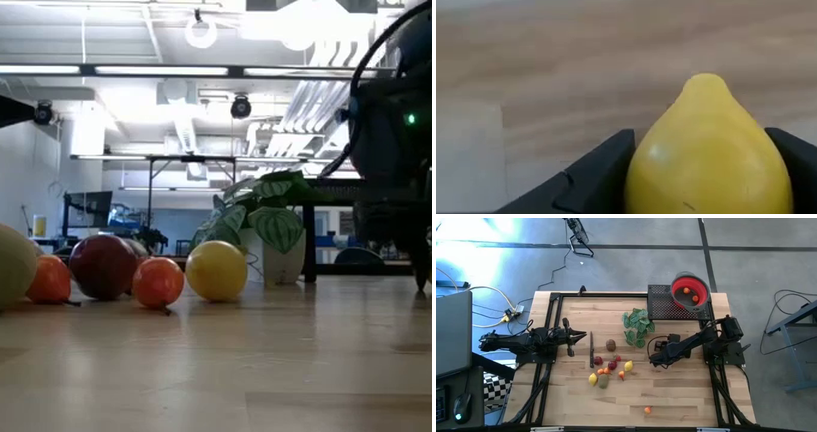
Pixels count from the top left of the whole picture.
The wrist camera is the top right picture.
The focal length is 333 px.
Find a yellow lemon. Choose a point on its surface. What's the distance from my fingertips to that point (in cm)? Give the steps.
Where the fingertips would meet: pixel (705, 140), depth ≈ 10.9 cm
Yellow lemon: pixel (707, 180), depth ≈ 7.2 cm
Ahead = object depth − fingertip depth = 7.2 − 10.9 = -3.7 cm
Right of the fingertips ≈ -0.3 cm
Down from the fingertips ≈ 0.2 cm
Distance = √(ahead² + right² + down²) = √((-3.7)² + (-0.3)² + 0.2²) = 3.7 cm
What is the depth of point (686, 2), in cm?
12.5
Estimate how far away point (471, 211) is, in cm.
10.8
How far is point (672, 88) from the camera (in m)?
0.12
